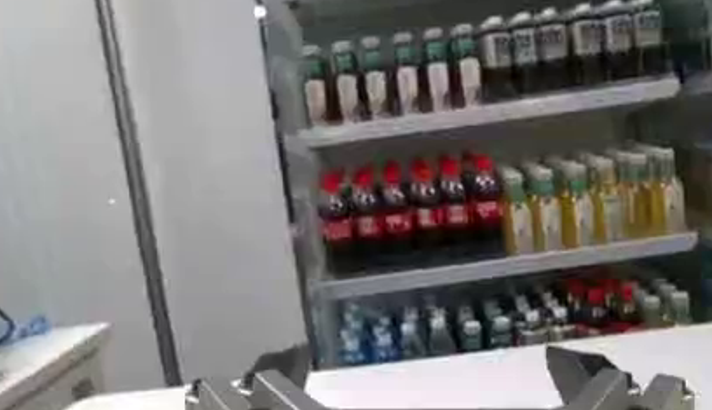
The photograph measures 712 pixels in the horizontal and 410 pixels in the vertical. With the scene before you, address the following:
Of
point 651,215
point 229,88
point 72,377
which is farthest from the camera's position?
point 229,88

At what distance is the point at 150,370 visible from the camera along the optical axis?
6.839 ft

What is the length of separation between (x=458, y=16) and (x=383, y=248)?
684 millimetres

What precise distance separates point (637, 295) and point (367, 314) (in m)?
0.71

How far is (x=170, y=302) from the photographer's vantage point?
205.9cm

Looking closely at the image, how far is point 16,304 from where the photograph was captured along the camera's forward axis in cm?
210.5

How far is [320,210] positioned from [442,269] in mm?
324

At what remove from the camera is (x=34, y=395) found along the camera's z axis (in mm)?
857

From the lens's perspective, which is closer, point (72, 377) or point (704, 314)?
point (72, 377)

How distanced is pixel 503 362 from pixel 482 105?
849mm

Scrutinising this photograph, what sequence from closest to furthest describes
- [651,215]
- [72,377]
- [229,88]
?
1. [72,377]
2. [651,215]
3. [229,88]

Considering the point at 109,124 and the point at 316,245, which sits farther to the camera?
the point at 109,124

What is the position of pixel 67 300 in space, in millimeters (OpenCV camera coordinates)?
(-1012, 339, 2087)

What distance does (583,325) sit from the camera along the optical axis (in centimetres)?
133.4

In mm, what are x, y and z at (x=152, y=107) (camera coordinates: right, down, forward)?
(-685, -330, 2010)

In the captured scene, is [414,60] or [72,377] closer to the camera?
[72,377]

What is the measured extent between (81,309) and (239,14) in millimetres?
1165

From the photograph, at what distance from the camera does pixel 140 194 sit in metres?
2.02

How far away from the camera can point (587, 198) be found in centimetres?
132.6

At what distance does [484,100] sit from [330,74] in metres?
0.37

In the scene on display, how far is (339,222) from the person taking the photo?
4.550 ft

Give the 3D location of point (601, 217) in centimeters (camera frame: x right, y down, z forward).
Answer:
(58.1, 2.9, 132.5)

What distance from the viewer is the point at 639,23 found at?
4.312 feet
